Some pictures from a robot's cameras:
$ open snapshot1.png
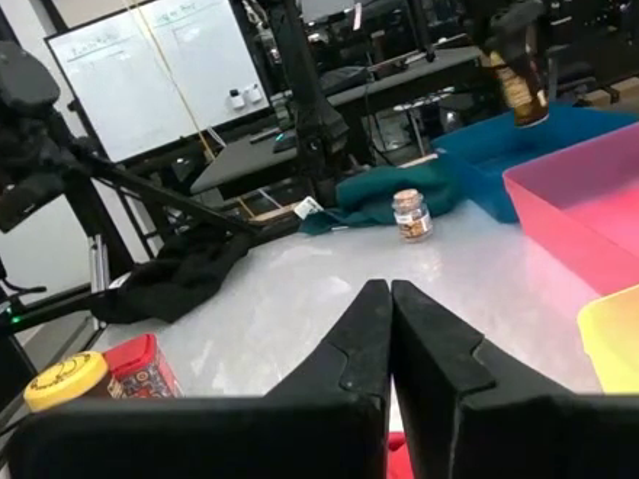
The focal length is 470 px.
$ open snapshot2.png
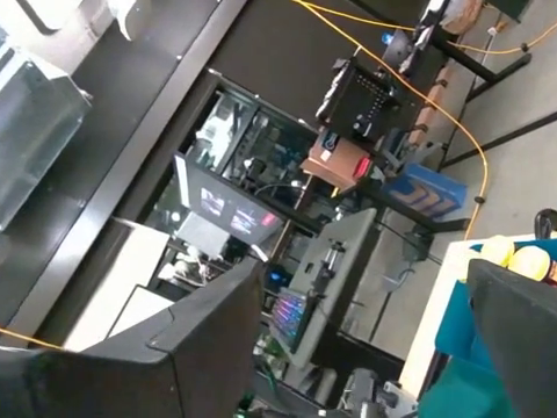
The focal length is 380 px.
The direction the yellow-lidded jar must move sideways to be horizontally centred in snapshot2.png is left.
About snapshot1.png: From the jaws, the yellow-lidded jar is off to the left as seen in the photo.
